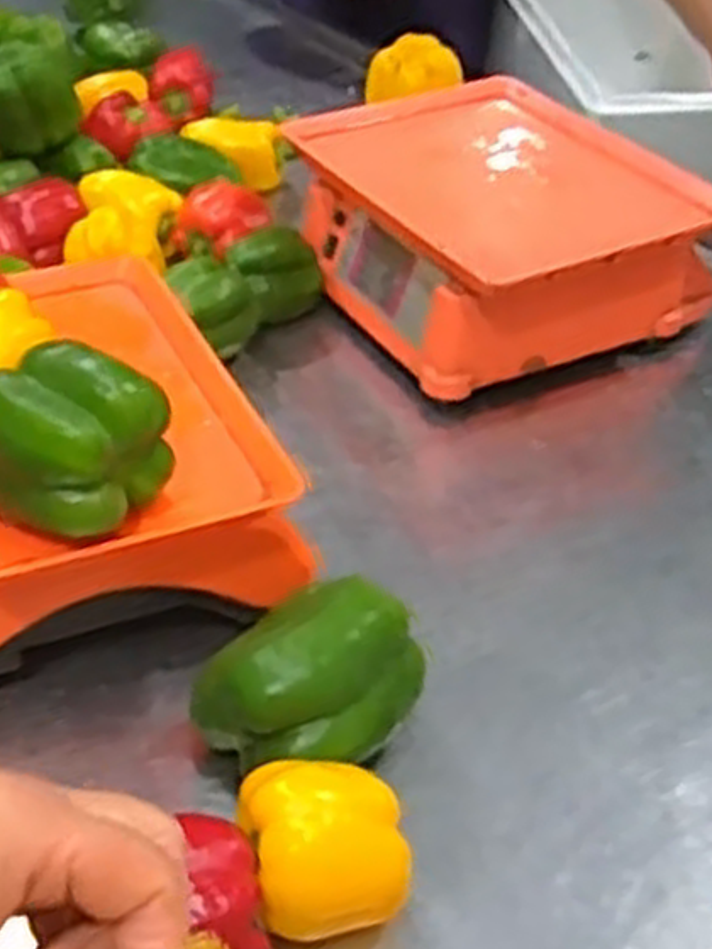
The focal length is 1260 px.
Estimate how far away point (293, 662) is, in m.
0.633
